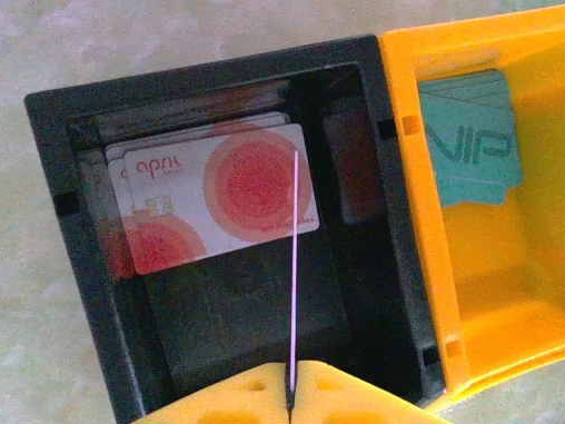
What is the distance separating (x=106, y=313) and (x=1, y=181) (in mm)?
106

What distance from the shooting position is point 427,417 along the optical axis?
65mm

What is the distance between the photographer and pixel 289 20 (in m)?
0.229

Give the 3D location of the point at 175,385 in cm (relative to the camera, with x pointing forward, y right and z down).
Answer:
(21.9, -5.4, 8.8)

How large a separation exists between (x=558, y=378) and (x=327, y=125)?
23.5 centimetres

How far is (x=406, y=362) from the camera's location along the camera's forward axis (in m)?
0.176

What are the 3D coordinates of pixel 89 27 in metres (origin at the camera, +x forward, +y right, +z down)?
(0.208, -0.091, -0.087)

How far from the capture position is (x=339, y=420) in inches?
2.74

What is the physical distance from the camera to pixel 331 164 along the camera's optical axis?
20.3cm

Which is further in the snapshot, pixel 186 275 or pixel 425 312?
pixel 186 275

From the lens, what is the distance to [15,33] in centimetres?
20.1

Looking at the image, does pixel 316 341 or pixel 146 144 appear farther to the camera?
pixel 316 341

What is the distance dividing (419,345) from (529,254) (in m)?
0.137

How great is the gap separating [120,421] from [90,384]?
8.4 centimetres

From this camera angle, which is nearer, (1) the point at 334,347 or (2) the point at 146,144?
(2) the point at 146,144

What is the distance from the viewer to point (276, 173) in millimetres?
215

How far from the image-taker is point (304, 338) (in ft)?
0.760

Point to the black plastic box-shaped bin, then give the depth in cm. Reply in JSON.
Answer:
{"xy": [241, 317], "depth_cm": 22.5}
